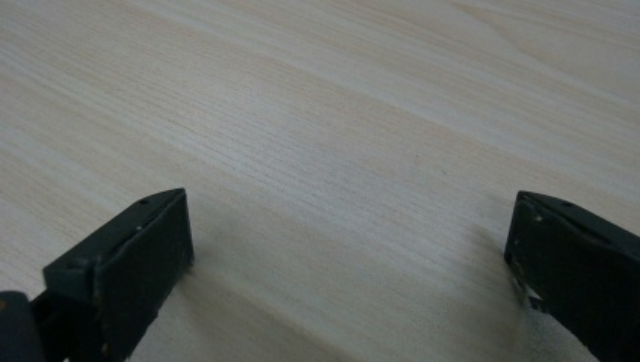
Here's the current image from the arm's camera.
Input: Would you say the point at <378, 95> or the point at <577, 261> is farther from the camera?
Output: point at <378, 95>
Input: Would you say the point at <281, 334> or the point at <367, 150> is farther from the camera?
Output: point at <367, 150>
Input: In the actual world, the point at <378, 95> is how far from the point at <310, 222>? Report lengths in centimetres. Number only.
Output: 5.7
Input: The point at <209, 233> is how far from the camera? Report lengths in centimetres. Number only.
Output: 10.2
Input: Estimate the distance that separates the point at <409, 296> and the point at <281, 334>. Report lengths in centimetres. Number only.
Output: 3.7
Input: Camera-to-point at <310, 222> range? Report lengths in centimetres. Number only.
Output: 10.3
Input: In this photo, does the point at <409, 296> lie less than 15 centimeters from the point the shot was taken from?
Output: Yes.
